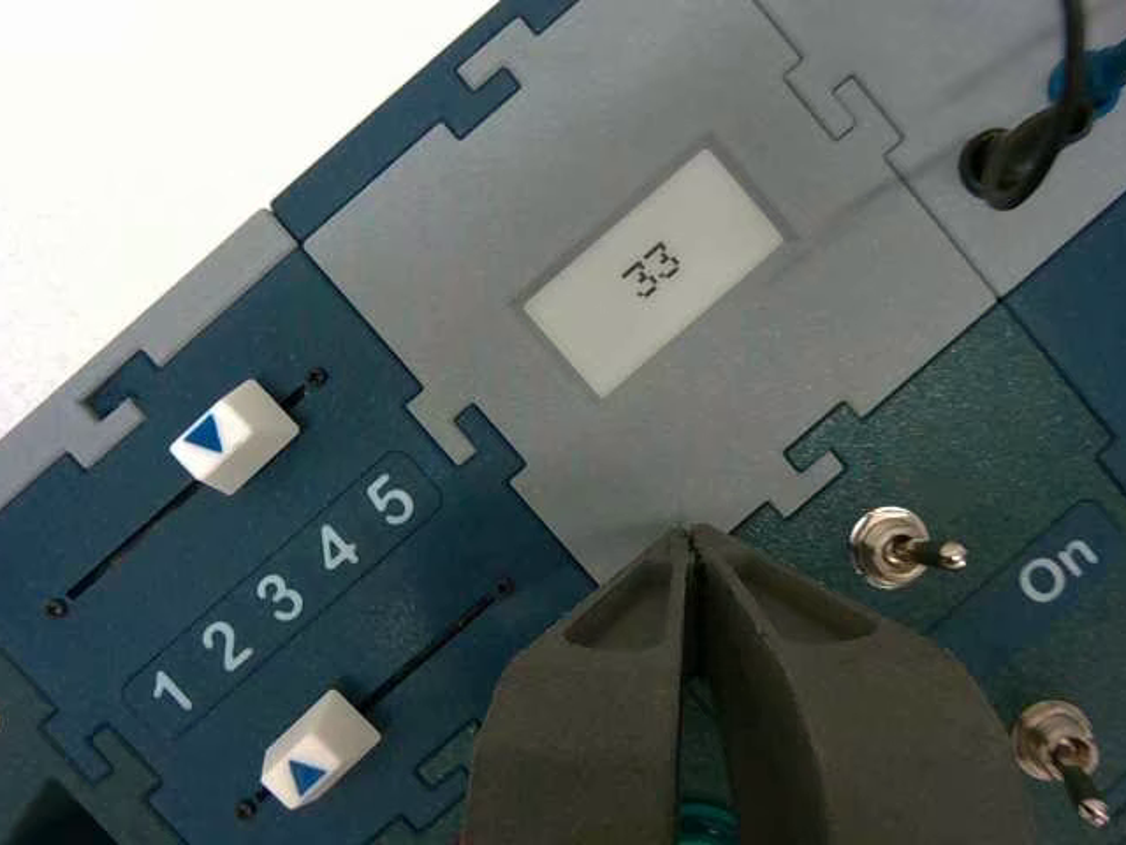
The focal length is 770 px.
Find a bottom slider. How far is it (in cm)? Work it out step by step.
Pixel: (319, 750)
Endpoints: (291, 727), (341, 779)
Span in the image = √((341 − 291)² + (779 − 727)²) = 72 px
Actual span ≈ 1.4 cm
Depth = focal length × actual span ÷ span in the image = 770 × 1.4 ÷ 72 = 15.0 cm
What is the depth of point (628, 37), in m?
0.15
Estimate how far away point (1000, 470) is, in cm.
15.5
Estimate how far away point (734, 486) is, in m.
0.15
